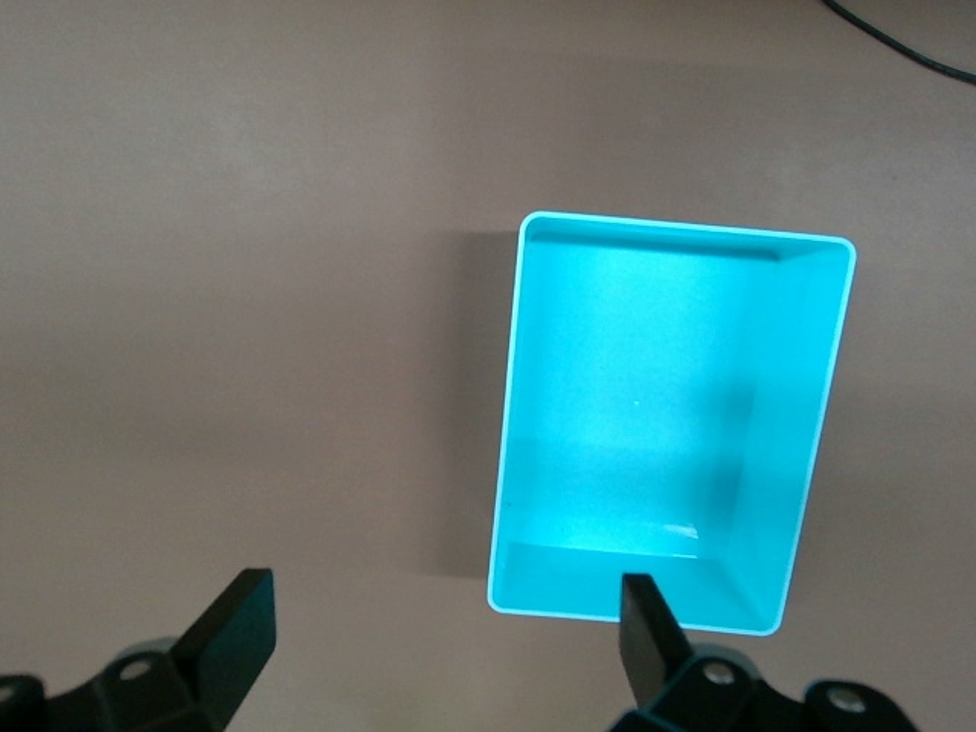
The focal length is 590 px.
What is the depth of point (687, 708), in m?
0.10
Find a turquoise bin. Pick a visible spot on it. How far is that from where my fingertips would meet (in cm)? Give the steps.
Where the fingertips would meet: at (452, 583), depth ≈ 16.4 cm
Turquoise bin: at (673, 349), depth ≈ 53.3 cm
Forward = object depth − fingertip depth = 53.3 − 16.4 = 36.9 cm
Right of the fingertips ≈ 17.5 cm
Down from the fingertips ≈ -7.6 cm
Total distance = √(forward² + right² + down²) = √(36.9² + 17.5² + (-7.6)²) = 41.5 cm
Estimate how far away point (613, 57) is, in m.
0.48
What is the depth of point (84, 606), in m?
0.61
